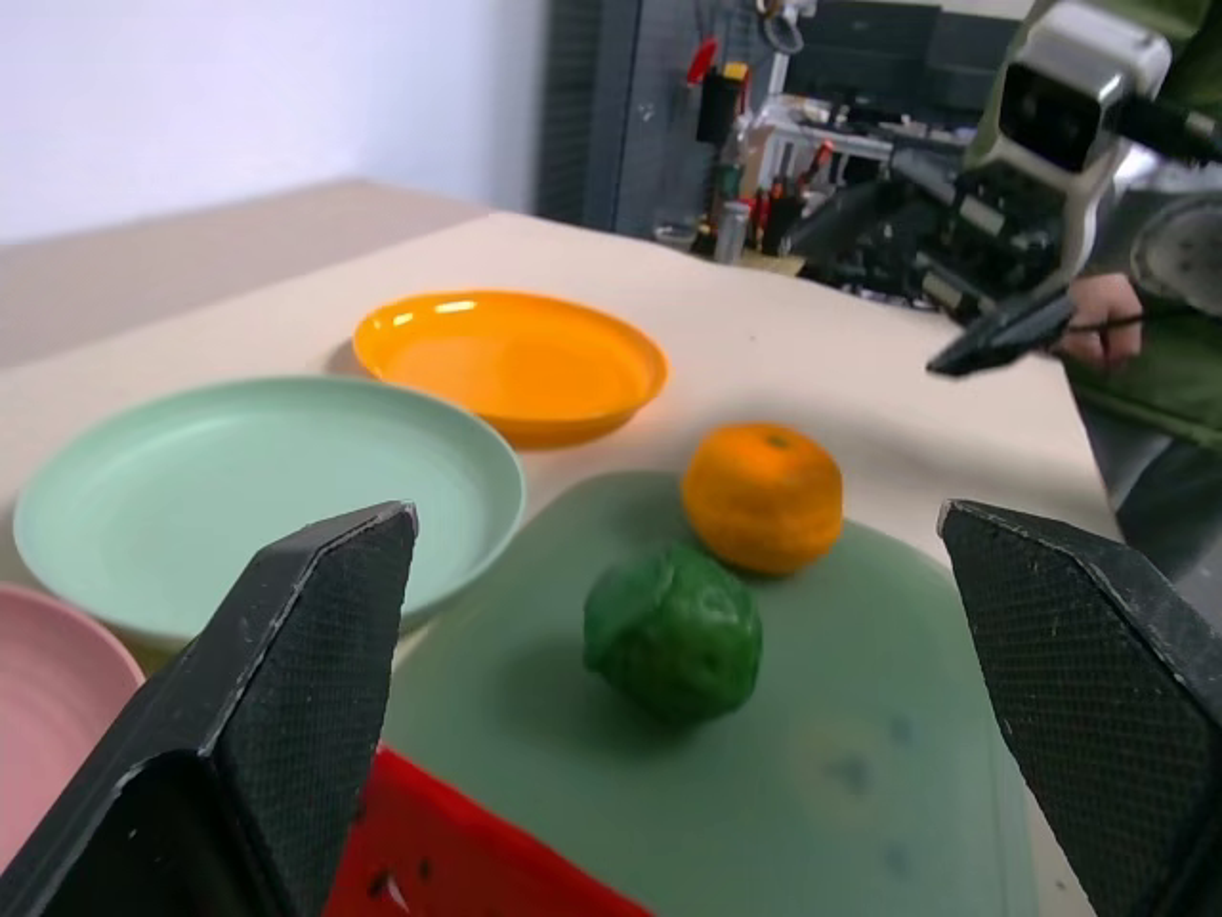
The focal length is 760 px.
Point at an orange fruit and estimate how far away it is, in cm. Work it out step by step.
Location: (760, 486)
Endpoints: (682, 499), (842, 499)
Apparent size = 842 − 682 = 160 px
Physical size ≈ 6.8 cm
Distance = focal length × physical size ÷ apparent size = 760 × 6.8 ÷ 160 = 32.3 cm
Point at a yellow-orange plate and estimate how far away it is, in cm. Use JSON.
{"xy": [554, 371], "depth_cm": 49.5}
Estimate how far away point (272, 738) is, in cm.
6.2
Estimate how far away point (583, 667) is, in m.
0.261
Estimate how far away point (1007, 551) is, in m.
0.084
